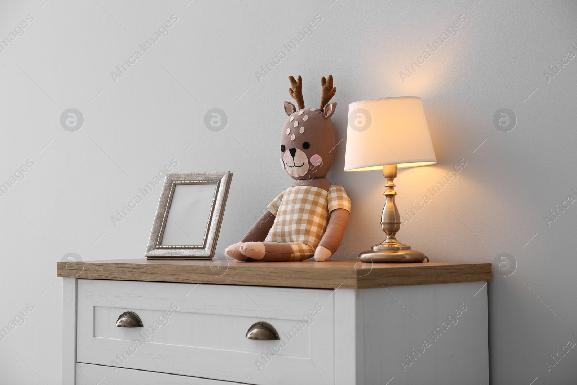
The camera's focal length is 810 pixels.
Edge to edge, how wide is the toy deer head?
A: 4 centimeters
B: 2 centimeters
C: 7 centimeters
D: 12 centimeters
D

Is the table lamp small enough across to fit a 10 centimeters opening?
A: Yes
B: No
B

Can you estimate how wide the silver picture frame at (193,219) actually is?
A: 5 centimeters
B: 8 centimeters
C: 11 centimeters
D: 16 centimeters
D

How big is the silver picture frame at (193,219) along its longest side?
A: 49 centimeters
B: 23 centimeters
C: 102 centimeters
B

